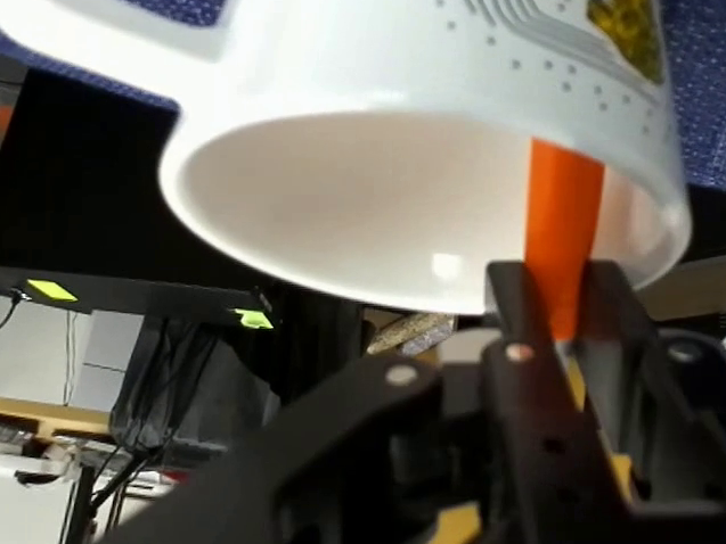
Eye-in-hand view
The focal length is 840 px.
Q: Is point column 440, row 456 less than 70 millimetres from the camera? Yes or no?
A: No.
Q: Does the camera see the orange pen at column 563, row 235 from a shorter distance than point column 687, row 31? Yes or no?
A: Yes.
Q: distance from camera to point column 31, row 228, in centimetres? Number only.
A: 149.2
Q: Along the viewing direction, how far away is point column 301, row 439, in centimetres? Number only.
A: 10.7
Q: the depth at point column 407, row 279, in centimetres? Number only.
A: 19.0
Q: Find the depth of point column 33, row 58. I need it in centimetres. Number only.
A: 26.7
